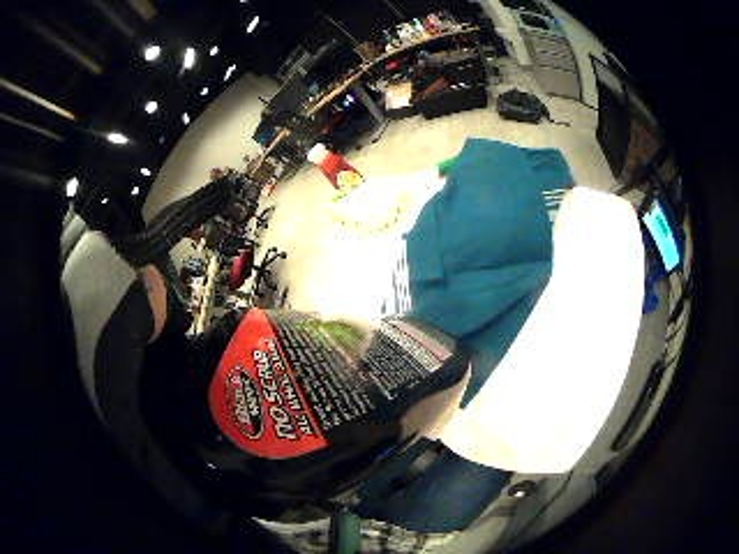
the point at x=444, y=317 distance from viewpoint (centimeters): 19.0
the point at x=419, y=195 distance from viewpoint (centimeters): 33.1
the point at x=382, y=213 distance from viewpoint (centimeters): 34.4
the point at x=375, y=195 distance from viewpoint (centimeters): 35.7
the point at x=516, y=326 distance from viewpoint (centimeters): 17.2
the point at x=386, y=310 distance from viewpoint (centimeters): 27.3
